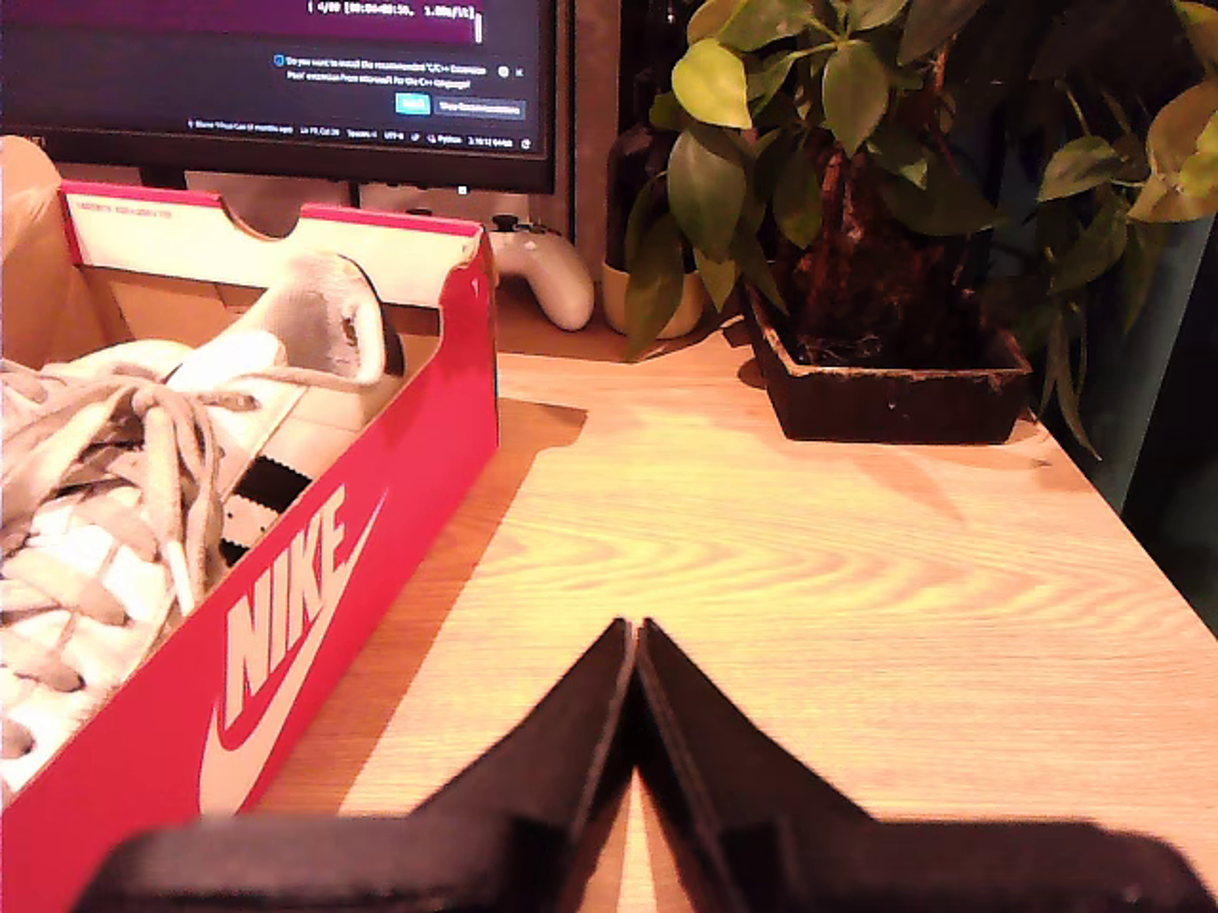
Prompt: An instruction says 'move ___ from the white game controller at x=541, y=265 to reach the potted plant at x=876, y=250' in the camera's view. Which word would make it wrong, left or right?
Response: Left

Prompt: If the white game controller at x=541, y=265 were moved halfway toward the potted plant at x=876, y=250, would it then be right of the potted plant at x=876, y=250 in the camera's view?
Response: No

